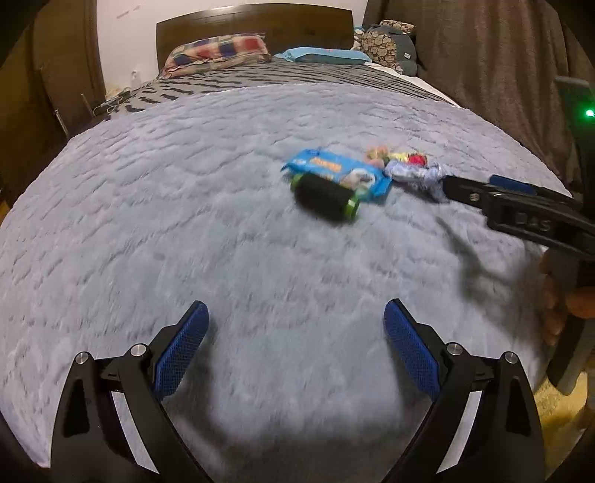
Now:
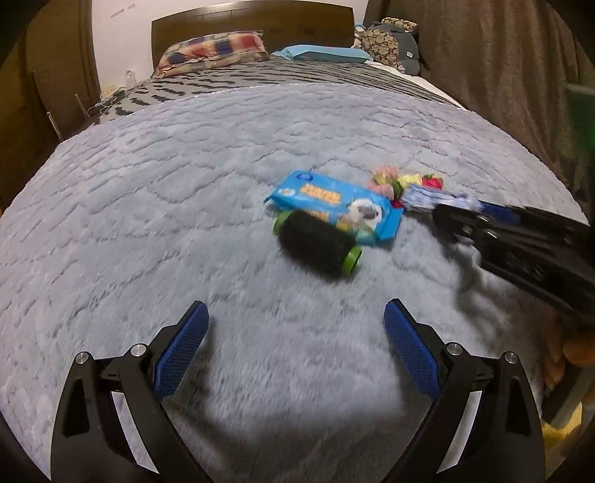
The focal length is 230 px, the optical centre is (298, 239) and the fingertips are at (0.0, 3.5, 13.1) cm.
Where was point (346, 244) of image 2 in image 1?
[347, 194]
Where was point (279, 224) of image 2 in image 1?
[295, 181]
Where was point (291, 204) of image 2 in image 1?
[303, 169]
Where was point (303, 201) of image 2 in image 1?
[312, 168]
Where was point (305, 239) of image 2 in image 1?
[316, 191]
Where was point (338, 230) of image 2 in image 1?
[341, 187]
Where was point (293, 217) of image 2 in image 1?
[305, 177]
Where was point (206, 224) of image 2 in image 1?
[232, 188]
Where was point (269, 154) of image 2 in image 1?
[281, 139]
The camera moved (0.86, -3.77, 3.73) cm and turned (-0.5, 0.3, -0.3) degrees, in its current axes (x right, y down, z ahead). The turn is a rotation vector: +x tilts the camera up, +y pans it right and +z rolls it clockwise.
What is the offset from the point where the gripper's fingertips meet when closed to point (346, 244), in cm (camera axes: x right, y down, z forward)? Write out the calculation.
Same point in image 1: (347, 194)
Lens distortion: small
With the camera's turn undone = (347, 194) rotated by (0.5, -0.3, 0.3) degrees = (346, 192)
Parallax in y = 192 - 244 = -52 px
Pixels from centre = 192 - 239 = -47 px
Depth = (focal length * move down - pixels from centre * move ahead) / parallax = (230 * (-3.77) - (-47) * 3.73) / (-52) = (-867.1 - (-175.31)) / (-52) = -691.79 / (-52) = 13.3 cm
Right of the camera = (x - centre x) * depth / focal length = (346 - 298) * 13.3 / 230 = 2.8 cm
Down from the camera = (y - centre y) * depth / focal length = (244 - 239) * 13.3 / 230 = 0.3 cm
From the fingertips = (right, down, depth) - fingertips = (2.8, 0.3, 13.3) - (0.0, 3.5, 13.1) = (2.8, -3.2, 0.2) cm
Between the fingers? no
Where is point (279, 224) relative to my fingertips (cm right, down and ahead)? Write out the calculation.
Same point in image 1: (295, 181)
Lens distortion: small
With the camera's turn undone = (295, 181) rotated by (0.5, -0.3, 0.3) degrees = (294, 179)
Parallax in y = 179 - 224 = -45 px
Pixels from centre = 179 - 239 = -60 px
Depth = (focal length * move down - pixels from centre * move ahead) / parallax = (230 * (-3.77) - (-60) * 3.73) / (-45) = (-867.1 - (-223.8)) / (-45) = -643.3 / (-45) = 14.3 cm
Right of the camera = (x - centre x) * depth / focal length = (279 - 298) * 14.3 / 230 = -1.2 cm
Down from the camera = (y - centre y) * depth / focal length = (224 - 239) * 14.3 / 230 = -0.9 cm
From the fingertips = (right, down, depth) - fingertips = (-1.2, -0.9, 14.3) - (0.0, 3.5, 13.1) = (-1.2, -4.4, 1.2) cm
Between the fingers? no
